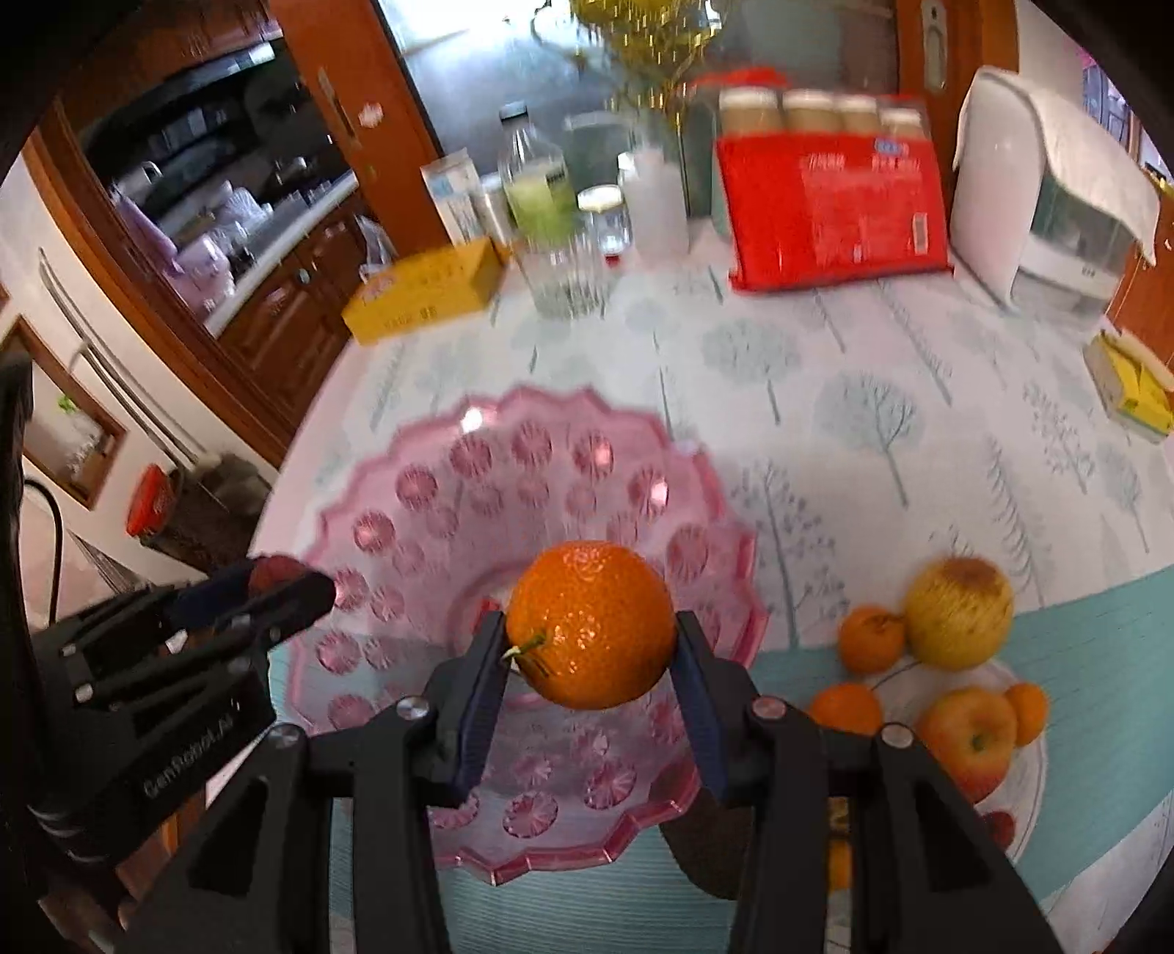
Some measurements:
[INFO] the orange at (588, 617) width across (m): 0.041
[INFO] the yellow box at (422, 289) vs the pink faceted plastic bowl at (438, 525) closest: pink faceted plastic bowl
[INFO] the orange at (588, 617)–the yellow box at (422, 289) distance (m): 0.465
